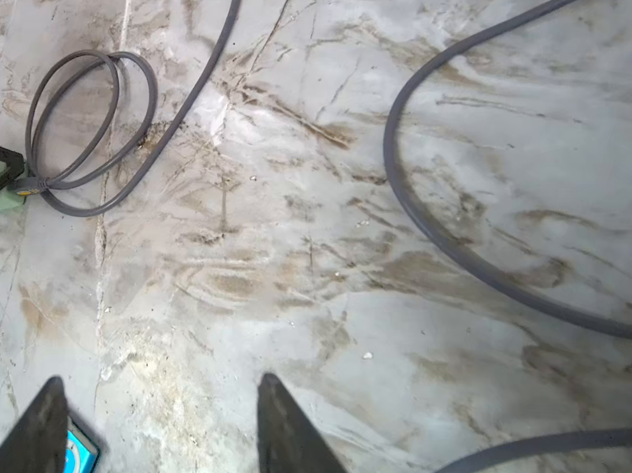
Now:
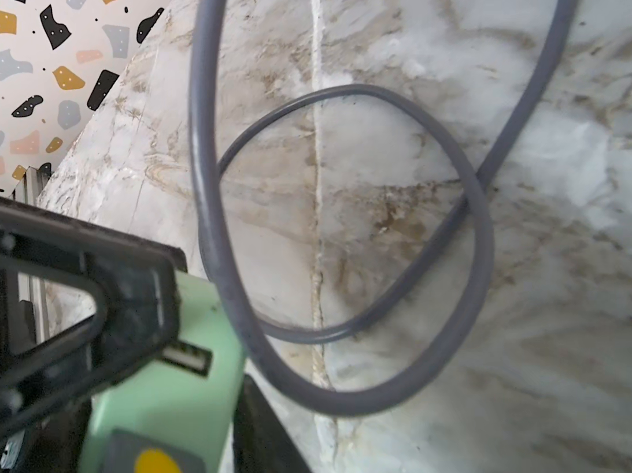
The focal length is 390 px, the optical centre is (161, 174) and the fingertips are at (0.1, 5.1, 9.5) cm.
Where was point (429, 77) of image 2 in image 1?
[174, 60]
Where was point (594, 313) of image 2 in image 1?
[205, 182]
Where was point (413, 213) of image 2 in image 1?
[154, 138]
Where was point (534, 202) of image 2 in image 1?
[198, 133]
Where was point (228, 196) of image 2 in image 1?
[60, 125]
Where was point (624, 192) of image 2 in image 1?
[226, 129]
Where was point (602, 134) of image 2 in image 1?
[226, 101]
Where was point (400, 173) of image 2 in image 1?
[152, 115]
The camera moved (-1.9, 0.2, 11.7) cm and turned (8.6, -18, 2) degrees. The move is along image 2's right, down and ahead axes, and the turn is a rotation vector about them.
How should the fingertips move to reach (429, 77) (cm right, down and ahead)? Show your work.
Same point in image 1: (174, 60)
Lens distortion: small
Corrected for the turn = (174, 60) rotated by (-8.6, 18, -2) degrees = (297, 114)
Shift in x = 297 - 429 = -132 px
Pixels from centre = 297 - 161 = 136 px
Depth = (focal length · move right - pixels from centre · move ahead) / shift = (390 · (-1.9) - 136 · 11.7) / (-132) = (-741 - 1591.2) / (-132) = -2332.2 / (-132) = 17.7 cm
Right of the camera ≈ 12.2 cm
Down from the camera ≈ -4.1 cm
Offset = (right, down, depth) - fingertips = (12.2, -4.1, 17.7) - (0.1, 5.1, 9.5) = (12.1, -9.2, 8.2) cm
If I closed now, would that point be between the fingertips? no
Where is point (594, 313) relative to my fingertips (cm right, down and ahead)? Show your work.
Same point in image 1: (205, 182)
Lens distortion: small
Corrected for the turn = (205, 182) rotated by (-8.6, 18, -2) degrees = (342, 241)
Shift in x = 342 - 594 = -252 px
Pixels from centre = 342 - 161 = 181 px
Depth = (focal length · move right - pixels from centre · move ahead) / shift = (390 · (-1.9) - 181 · 11.7) / (-252) = (-741 - 2117.7) / (-252) = -2858.7 / (-252) = 11.3 cm
Right of the camera ≈ 12.6 cm
Down from the camera ≈ 3.8 cm
Offset = (right, down, depth) - fingertips = (12.6, 3.8, 11.3) - (0.1, 5.1, 9.5) = (12.5, -1.3, 1.8) cm
If I closed now, would that point be between the fingertips? no
